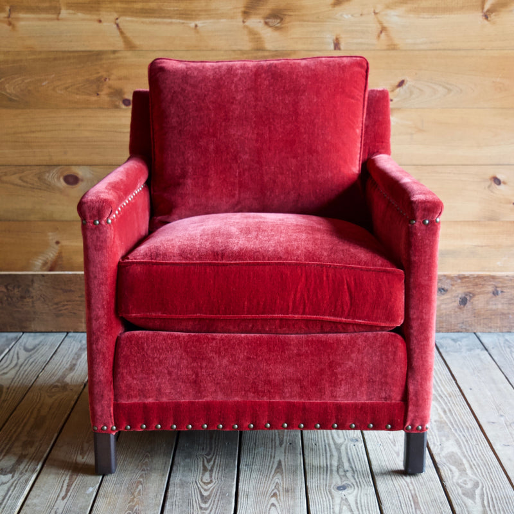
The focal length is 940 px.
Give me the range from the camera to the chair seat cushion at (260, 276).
2001mm.
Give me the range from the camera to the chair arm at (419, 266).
1992mm.
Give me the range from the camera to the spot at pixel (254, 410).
2041mm.
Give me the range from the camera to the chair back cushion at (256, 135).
2415mm.
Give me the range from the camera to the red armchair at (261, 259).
2020mm.
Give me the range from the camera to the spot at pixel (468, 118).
2818mm.
